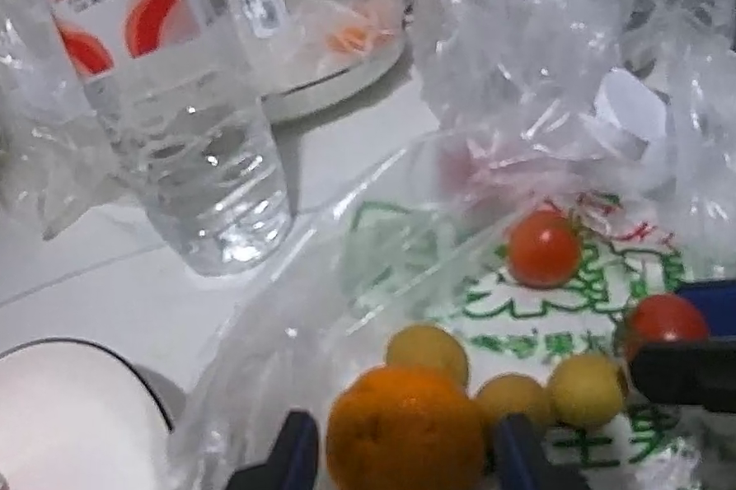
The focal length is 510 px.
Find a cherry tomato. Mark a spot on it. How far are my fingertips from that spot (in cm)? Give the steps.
Where the fingertips would meet: at (401, 432), depth ≈ 13.1 cm
Cherry tomato: at (541, 243), depth ≈ 17.9 cm
Ahead = object depth - fingertip depth = 17.9 - 13.1 = 4.8 cm
Right of the fingertips ≈ 5.1 cm
Down from the fingertips ≈ -5.6 cm
Total distance = √(ahead² + right² + down²) = √(4.8² + 5.1² + (-5.6)²) = 9.0 cm
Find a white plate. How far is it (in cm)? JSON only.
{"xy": [65, 422], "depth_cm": 16.7}
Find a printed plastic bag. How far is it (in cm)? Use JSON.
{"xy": [316, 2], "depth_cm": 26.2}
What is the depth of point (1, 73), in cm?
19.0
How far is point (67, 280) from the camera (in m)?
0.244
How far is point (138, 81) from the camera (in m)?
0.148
